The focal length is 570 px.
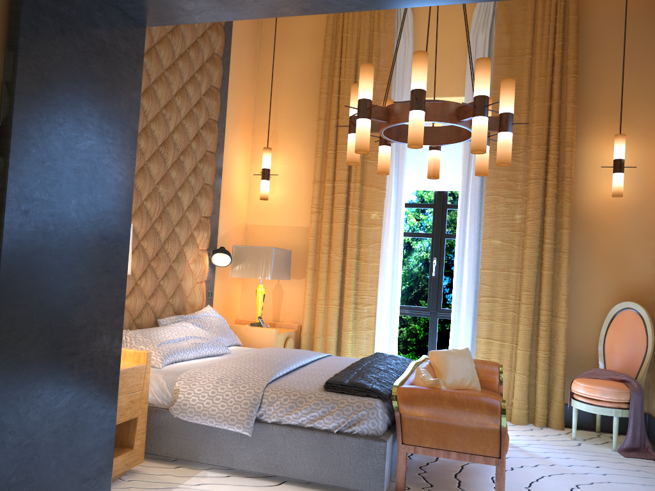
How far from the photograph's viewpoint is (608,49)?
5.11 m

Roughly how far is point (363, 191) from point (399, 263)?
78 cm

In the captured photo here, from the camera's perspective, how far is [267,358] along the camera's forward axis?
3853 mm

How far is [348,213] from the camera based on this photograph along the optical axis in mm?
5574

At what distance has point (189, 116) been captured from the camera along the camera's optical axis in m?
4.70

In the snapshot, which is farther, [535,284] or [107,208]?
[535,284]

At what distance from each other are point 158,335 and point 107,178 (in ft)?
7.14

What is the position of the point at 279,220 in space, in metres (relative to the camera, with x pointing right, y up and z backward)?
(-0.51, 0.39, -5.93)

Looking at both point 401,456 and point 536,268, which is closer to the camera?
point 401,456

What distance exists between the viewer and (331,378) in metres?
3.39

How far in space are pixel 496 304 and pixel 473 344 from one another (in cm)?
44

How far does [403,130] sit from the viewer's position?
12.8 ft

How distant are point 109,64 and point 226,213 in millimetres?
3619

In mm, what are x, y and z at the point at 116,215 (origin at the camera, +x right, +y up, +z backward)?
(-770, 155, -2071)

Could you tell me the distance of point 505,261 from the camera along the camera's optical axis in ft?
16.8

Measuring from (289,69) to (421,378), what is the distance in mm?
3918

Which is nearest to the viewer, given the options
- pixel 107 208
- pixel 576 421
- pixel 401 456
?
pixel 107 208

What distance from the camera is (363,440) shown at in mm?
3070

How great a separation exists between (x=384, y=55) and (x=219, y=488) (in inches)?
165

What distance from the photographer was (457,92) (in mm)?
5473

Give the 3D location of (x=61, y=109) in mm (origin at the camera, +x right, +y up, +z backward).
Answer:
(-838, 467, -1783)

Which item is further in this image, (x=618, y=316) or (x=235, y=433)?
(x=618, y=316)

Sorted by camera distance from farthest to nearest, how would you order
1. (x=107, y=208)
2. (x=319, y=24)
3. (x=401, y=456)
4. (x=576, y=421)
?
(x=319, y=24), (x=576, y=421), (x=401, y=456), (x=107, y=208)
